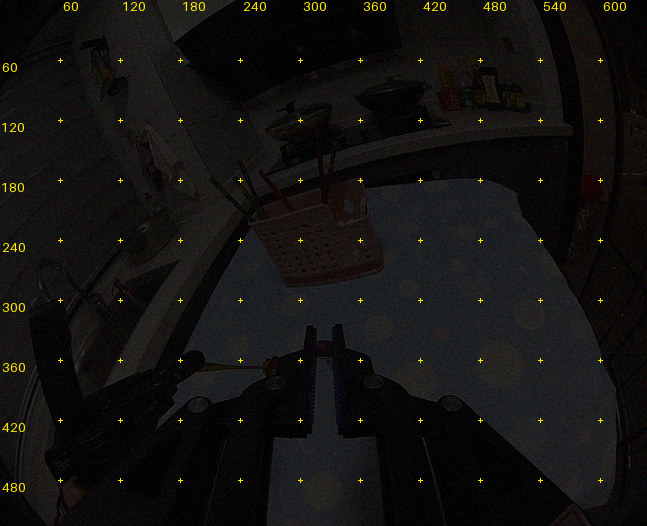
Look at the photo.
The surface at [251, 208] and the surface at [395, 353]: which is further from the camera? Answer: The surface at [251, 208]
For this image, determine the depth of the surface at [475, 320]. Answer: 278 millimetres
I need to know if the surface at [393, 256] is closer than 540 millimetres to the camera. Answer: Yes
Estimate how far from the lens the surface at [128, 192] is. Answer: 886 millimetres
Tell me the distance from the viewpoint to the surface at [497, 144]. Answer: 634 millimetres
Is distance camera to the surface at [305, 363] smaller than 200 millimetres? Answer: Yes
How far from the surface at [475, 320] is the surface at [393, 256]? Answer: 187 millimetres
